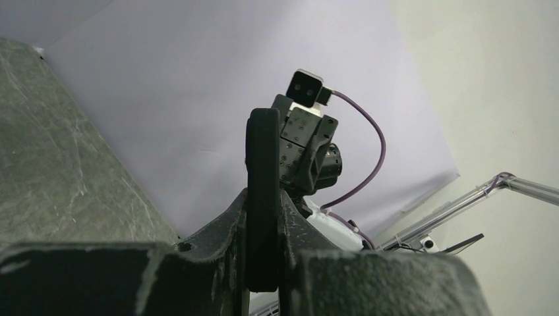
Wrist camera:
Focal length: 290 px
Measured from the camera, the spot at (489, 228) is 1072 mm away.
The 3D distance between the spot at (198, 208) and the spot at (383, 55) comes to 724 mm.
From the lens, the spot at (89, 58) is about 773 mm away.
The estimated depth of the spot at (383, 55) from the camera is 844 mm.
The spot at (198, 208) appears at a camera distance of 874 mm.
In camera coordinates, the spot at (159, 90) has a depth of 800 mm.
